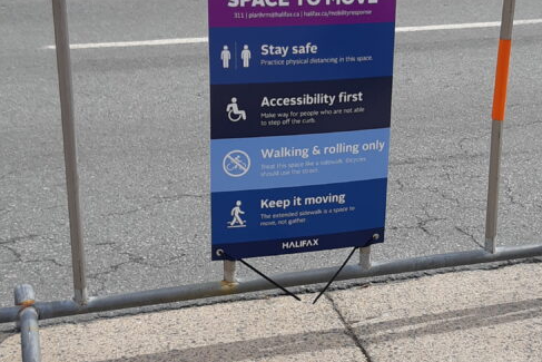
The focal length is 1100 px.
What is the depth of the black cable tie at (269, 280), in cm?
390.4
